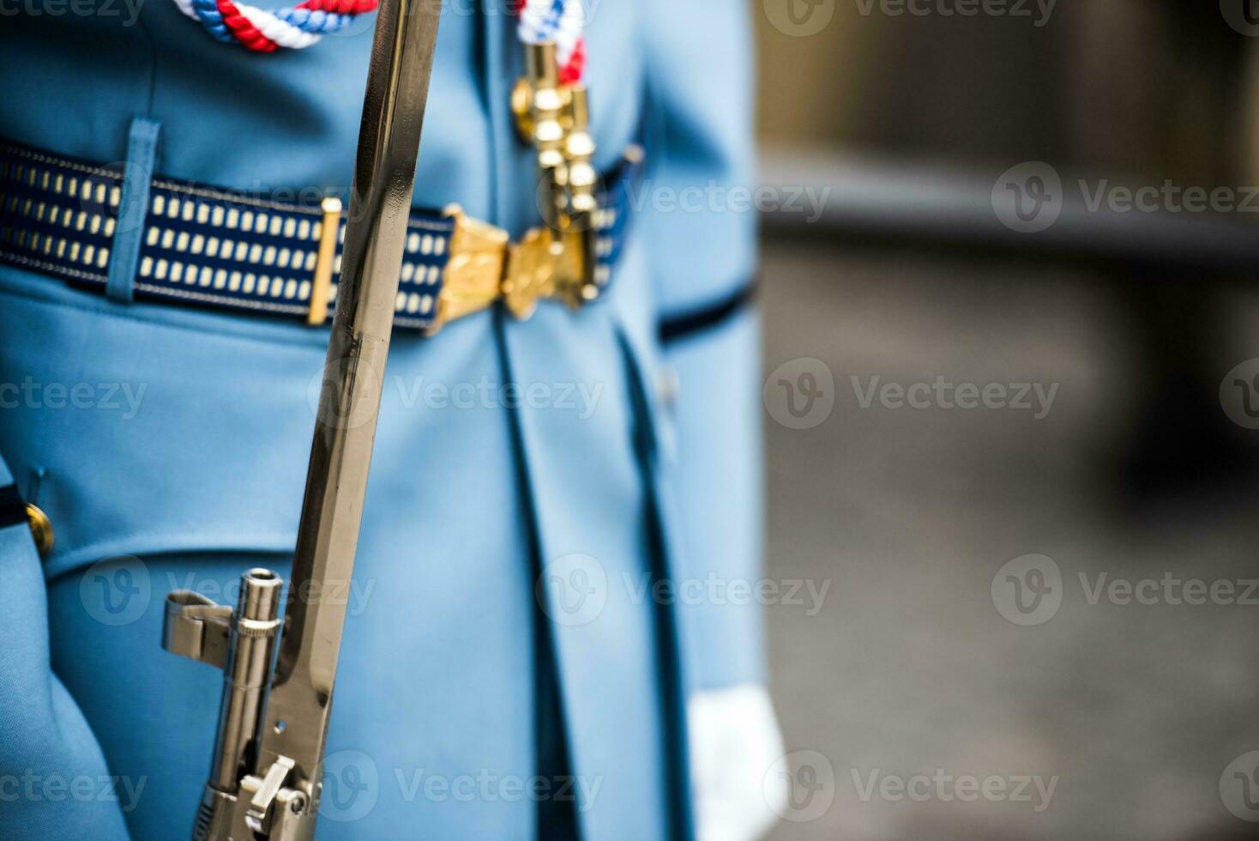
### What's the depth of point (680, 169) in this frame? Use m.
Roughly 0.990 meters.

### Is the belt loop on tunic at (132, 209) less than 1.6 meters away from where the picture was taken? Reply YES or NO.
YES.

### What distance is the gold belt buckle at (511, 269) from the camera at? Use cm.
Roughly 75.7 centimeters.

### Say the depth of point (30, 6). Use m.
Roughly 0.672 meters.

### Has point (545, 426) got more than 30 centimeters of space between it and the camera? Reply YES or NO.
YES.

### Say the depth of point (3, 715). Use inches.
Roughly 25.5 inches.

